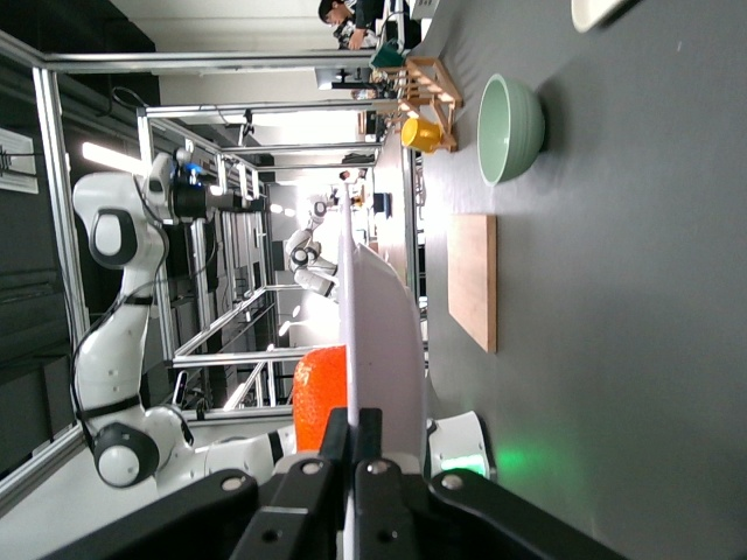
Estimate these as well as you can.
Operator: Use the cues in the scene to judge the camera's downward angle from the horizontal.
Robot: 2°
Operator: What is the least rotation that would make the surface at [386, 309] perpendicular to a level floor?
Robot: 26°
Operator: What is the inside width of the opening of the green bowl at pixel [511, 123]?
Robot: 12.6 centimeters
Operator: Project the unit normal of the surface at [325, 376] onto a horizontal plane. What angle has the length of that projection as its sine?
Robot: 82°
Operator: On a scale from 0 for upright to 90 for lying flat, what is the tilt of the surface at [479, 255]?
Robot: 88°
